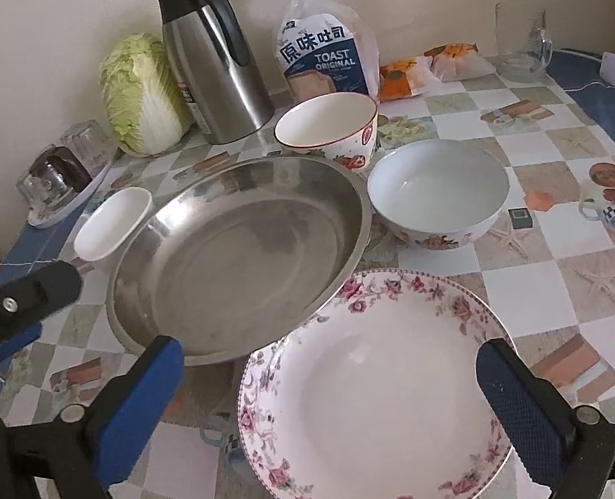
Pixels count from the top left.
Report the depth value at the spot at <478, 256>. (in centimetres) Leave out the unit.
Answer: 26.9
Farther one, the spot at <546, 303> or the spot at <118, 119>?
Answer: spot at <118, 119>
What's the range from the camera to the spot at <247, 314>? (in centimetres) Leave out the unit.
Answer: 26.3
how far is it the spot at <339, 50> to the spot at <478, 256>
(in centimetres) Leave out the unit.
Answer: 32.3
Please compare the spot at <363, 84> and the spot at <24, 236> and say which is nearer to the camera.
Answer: spot at <363, 84>
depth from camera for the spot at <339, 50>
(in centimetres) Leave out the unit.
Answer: 41.3
